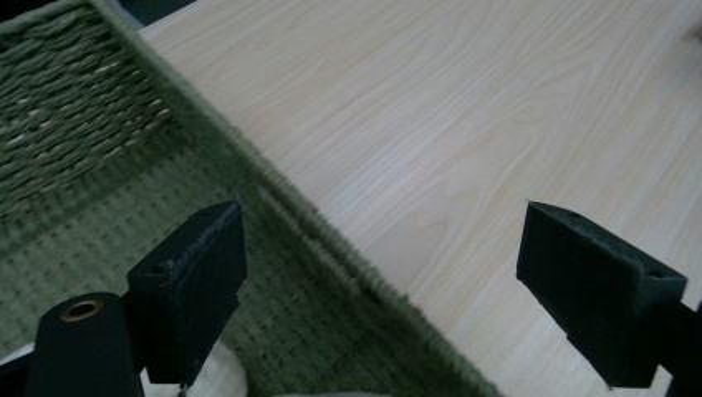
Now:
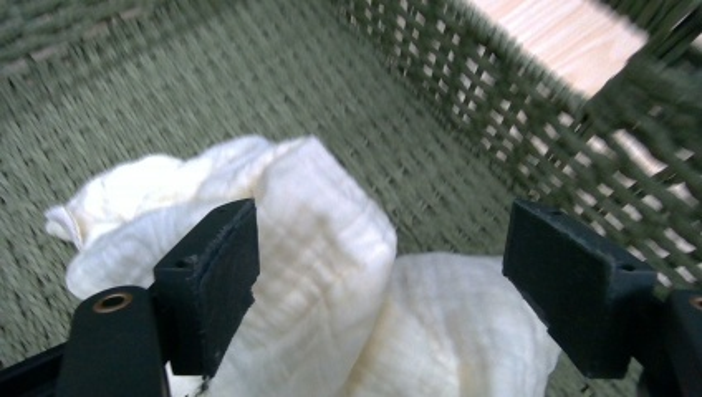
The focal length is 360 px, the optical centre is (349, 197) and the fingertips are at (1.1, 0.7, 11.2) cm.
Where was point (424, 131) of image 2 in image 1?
[291, 278]
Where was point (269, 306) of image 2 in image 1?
out of view
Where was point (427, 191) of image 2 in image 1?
[292, 334]
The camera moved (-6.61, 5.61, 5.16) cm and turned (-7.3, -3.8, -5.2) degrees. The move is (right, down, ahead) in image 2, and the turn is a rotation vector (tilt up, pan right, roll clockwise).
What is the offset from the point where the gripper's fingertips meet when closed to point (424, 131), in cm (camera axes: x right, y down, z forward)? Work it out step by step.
Same point in image 1: (291, 278)
Lens distortion: small
Corrected for the turn = (291, 278) rotated by (7.3, 3.8, 5.2) degrees = (311, 226)
Shift in x = 311 - 424 = -113 px
Pixels from centre = 311 - 349 = -38 px
Depth = (focal length * move right - pixels from centre * move ahead) / shift = (360 * (-6.61) - (-38) * 5.16) / (-113) = (-2379.6 - (-196.08)) / (-113) = -2183.52 / (-113) = 19.3 cm
Right of the camera = (x - centre x) * depth / focal length = (424 - 349) * 19.3 / 360 = 4.0 cm
Down from the camera = (y - centre y) * depth / focal length = (131 - 197) * 19.3 / 360 = -3.5 cm
From the fingertips = (right, down, depth) - fingertips = (4.0, -3.5, 19.3) - (1.1, 0.7, 11.2) = (2.9, -4.2, 8.1) cm
Between the fingers? no
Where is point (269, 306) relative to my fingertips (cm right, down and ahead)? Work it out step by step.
Same point in image 1: out of view, so can't triangulate
Estimated depth ≈ 13.0 cm
Right of the camera = (x - centre x) * depth / focal length = (269 - 349) * 13.0 / 360 = -2.9 cm
Down from the camera = (y - centre y) * depth / focal length = (306 - 197) * 13.0 / 360 = 3.9 cm
From the fingertips = (right, down, depth) - fingertips = (-2.9, 3.9, 13.0) - (1.1, 0.7, 11.2) = (-4.0, 3.2, 1.8) cm
Between the fingers? no
